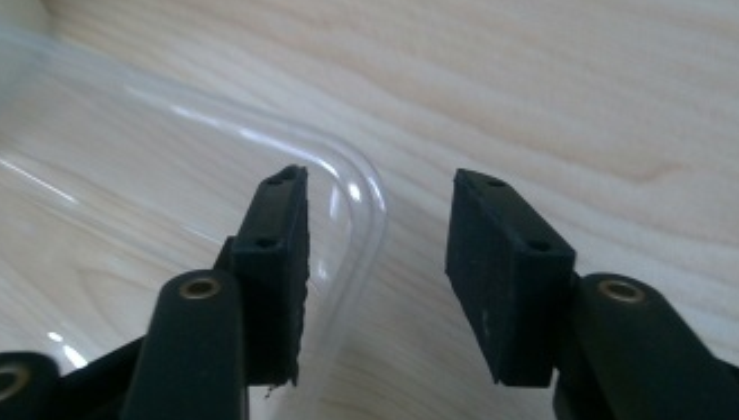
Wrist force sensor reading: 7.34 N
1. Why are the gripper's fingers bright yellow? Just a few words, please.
They're actually black.
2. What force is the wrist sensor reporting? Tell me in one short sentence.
The wrist force sensor reads 7.34 N.
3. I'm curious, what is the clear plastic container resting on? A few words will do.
A light wood-grain surface
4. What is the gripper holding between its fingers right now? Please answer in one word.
Nothing
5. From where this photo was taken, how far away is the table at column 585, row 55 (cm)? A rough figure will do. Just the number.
19
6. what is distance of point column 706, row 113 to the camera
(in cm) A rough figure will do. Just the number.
18
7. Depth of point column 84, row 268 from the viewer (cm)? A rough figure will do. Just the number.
16
